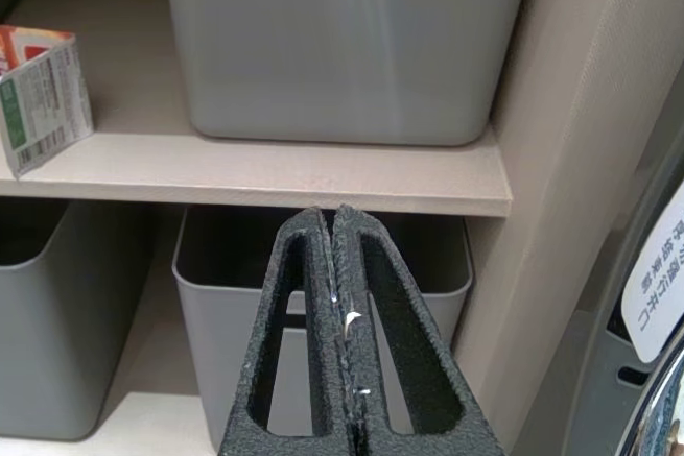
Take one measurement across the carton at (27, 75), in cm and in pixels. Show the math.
Actual size ≈ 10.3 cm
Edge pixels: (16, 26), (48, 159)
Size in the image = √((48 - 16)² + (159 - 26)²) = 137 px
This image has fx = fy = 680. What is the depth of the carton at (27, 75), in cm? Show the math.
Depth = focal length × actual size / size in the image = 680 × 10.3 / 137 = 51.1 cm
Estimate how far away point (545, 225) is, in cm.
42.7
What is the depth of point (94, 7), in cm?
71.3
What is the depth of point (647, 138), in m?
0.37
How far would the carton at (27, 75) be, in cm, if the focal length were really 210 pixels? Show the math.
Depth = focal length × actual size / size in the image = 210 × 10.3 / 137 = 15.8 cm
